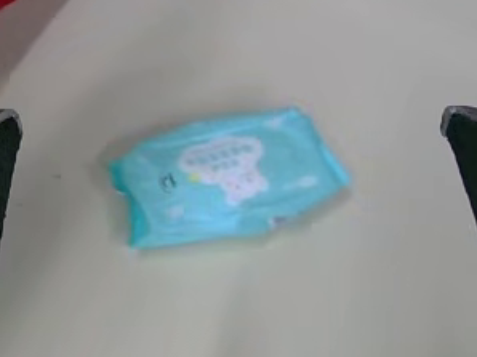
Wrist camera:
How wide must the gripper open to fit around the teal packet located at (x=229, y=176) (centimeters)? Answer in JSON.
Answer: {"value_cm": 5.1}
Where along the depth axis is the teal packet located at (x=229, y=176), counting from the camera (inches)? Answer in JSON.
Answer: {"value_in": 10.2}
